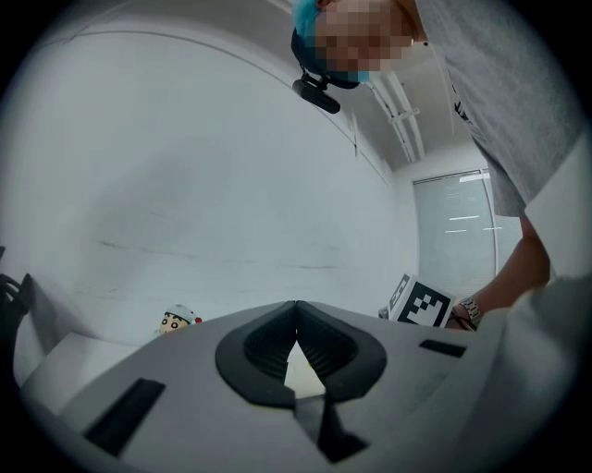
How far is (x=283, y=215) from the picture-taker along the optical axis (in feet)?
1.90

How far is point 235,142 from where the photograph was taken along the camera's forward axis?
0.45m

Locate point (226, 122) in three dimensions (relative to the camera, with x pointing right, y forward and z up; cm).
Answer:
(-26.5, 42.1, 43.8)

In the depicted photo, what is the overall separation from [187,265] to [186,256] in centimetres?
2.8

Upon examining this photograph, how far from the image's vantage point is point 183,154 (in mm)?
343

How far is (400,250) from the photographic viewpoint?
1.62 m

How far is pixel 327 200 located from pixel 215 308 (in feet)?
2.37

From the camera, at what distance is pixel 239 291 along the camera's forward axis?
45.1 centimetres

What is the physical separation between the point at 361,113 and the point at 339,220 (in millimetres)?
1739

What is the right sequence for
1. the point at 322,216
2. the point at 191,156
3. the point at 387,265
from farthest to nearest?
the point at 387,265, the point at 322,216, the point at 191,156

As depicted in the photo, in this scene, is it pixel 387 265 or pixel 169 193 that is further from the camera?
pixel 387 265

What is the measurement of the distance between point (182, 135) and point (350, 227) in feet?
3.17

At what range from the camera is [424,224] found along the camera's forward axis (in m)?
1.44

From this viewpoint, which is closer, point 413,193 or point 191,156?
point 191,156

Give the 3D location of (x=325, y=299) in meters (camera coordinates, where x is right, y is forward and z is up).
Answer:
(0.165, 0.713, -0.354)

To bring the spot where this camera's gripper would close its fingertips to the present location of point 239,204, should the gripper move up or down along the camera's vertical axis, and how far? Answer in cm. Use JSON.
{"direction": "up", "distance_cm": 16.1}

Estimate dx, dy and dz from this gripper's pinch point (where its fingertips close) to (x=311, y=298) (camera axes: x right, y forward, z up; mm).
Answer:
(73, 539, -261)

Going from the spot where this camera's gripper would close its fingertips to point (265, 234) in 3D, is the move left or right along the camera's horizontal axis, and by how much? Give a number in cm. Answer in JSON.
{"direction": "left", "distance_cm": 12.1}

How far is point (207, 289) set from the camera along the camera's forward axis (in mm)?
388

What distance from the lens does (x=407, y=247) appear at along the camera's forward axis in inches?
62.16

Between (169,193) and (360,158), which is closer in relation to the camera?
(169,193)

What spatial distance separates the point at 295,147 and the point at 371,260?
1004mm

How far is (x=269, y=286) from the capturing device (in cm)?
52.3

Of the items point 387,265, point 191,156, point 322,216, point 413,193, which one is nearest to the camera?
point 191,156

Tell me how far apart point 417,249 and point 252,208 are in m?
2.00

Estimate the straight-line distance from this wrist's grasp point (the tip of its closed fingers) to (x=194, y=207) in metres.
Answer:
0.44

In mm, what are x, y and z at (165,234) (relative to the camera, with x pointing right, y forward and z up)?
(-376, 320, 3)
